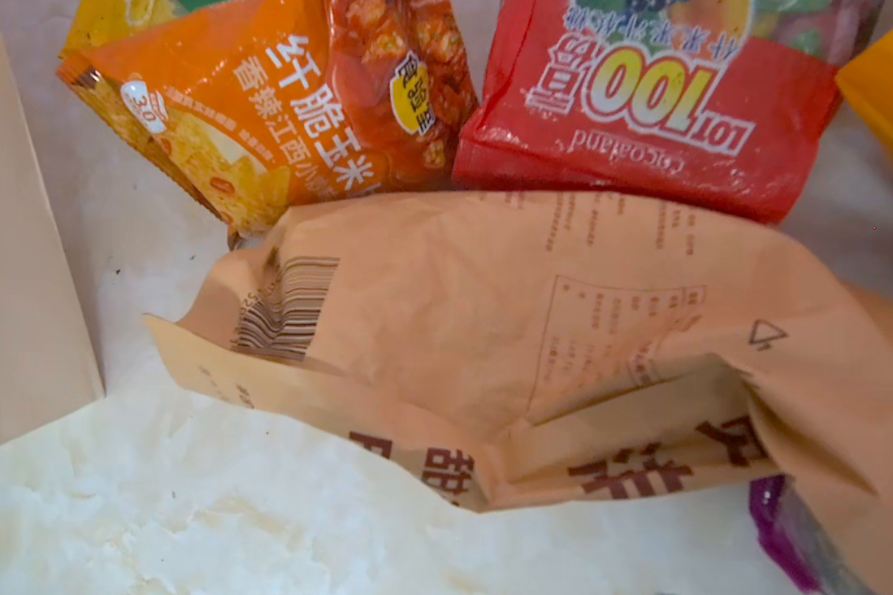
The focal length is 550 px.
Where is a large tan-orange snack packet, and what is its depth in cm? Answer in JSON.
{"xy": [296, 93], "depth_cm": 18.9}
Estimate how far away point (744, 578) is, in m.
0.21
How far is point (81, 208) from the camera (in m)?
0.33
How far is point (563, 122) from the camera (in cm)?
21.8
